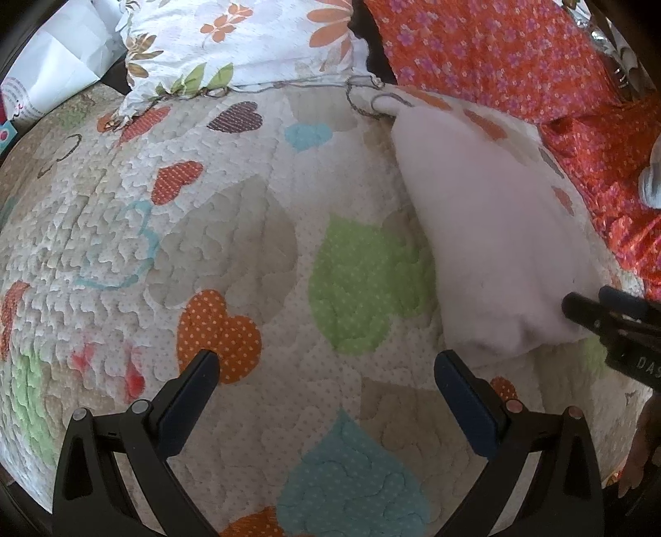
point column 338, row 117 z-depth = 262mm
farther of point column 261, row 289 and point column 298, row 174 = point column 298, row 174
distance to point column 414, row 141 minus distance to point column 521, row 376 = 39mm
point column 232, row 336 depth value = 137mm
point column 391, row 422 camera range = 119mm
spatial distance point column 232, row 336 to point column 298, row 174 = 146mm
